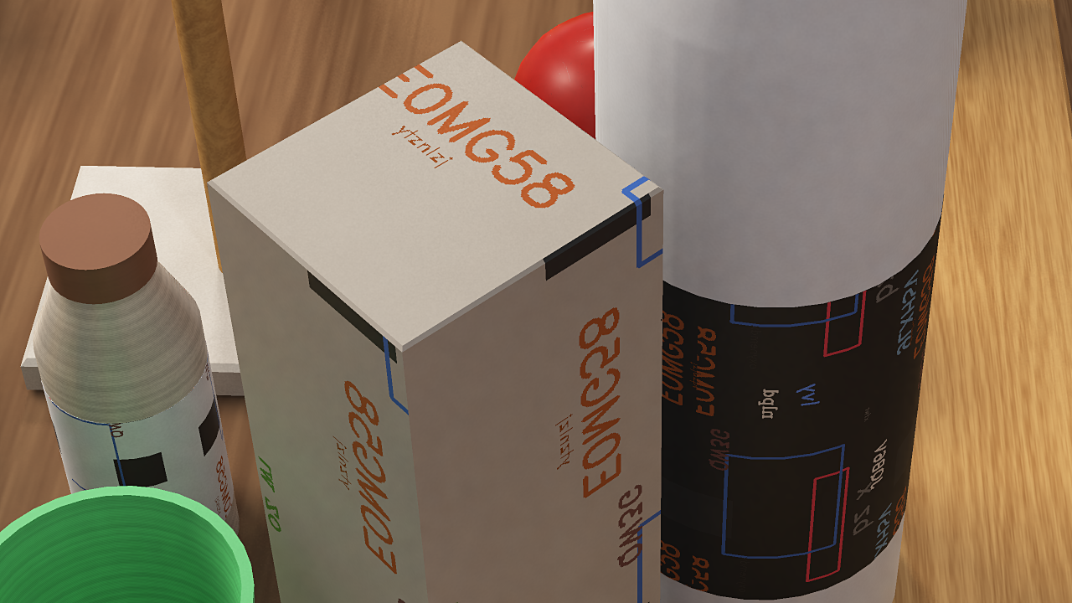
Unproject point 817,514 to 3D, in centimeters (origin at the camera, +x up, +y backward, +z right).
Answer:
(-5.7, -63.5, 7.5)

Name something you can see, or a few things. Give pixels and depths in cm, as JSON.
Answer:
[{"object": "bottle", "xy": [126, 360], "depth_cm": 65.2}]

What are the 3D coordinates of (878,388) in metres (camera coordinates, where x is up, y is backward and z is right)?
(-0.022, -0.610, 0.088)

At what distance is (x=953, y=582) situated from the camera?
28.00 inches

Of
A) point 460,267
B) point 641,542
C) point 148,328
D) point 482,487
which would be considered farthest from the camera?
point 148,328

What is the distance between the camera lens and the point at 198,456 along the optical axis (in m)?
0.688

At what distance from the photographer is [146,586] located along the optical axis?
621mm

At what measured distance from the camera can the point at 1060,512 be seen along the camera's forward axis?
0.729m

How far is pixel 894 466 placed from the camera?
0.644 m

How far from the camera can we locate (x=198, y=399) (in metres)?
0.676

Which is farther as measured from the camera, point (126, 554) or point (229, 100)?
point (229, 100)

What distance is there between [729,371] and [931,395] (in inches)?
7.38

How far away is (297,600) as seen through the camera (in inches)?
24.42

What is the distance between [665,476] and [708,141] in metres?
0.124

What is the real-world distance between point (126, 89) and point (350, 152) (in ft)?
1.225

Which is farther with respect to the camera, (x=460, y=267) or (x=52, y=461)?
(x=52, y=461)

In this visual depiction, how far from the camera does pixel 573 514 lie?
0.568 meters

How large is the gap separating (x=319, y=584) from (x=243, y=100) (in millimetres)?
317
